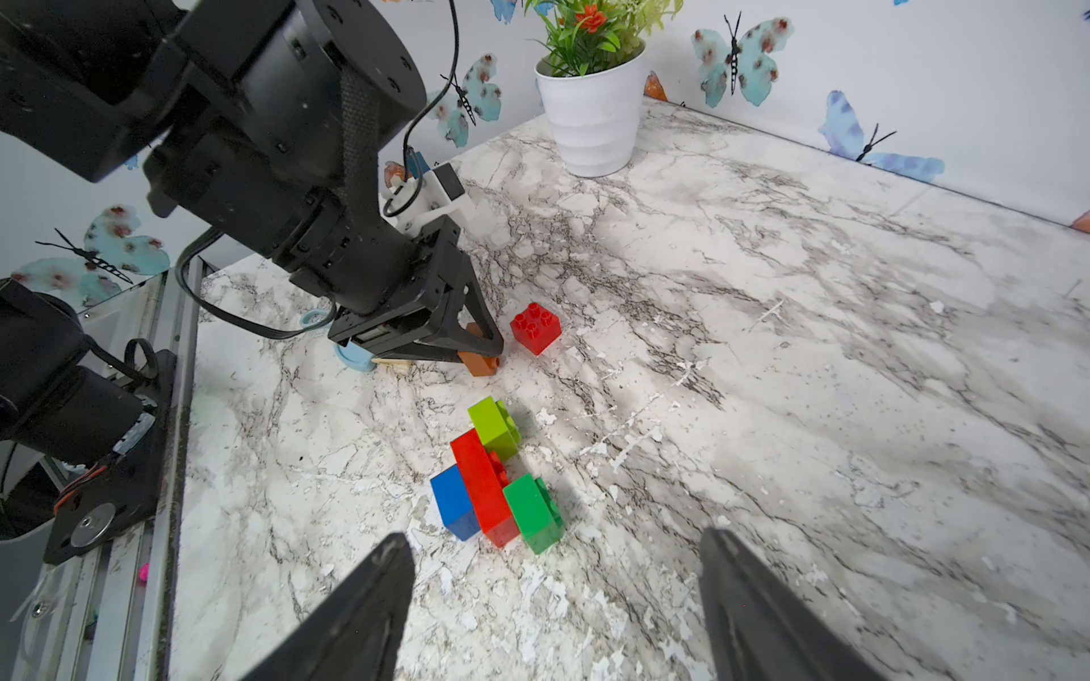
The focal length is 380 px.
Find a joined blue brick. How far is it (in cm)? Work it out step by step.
Pixel: (453, 497)
Endpoints: (442, 473), (467, 539)
Apparent size = sqrt((467 - 442)^2 + (539 - 473)^2) = 71 px
Physical size: about 4.2 cm
Distance from the camera = focal length * physical size / apparent size = 380 * 4.2 / 71 = 22.5 cm
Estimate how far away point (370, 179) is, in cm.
16.3
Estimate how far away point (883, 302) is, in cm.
30.0
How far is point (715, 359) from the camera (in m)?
0.295
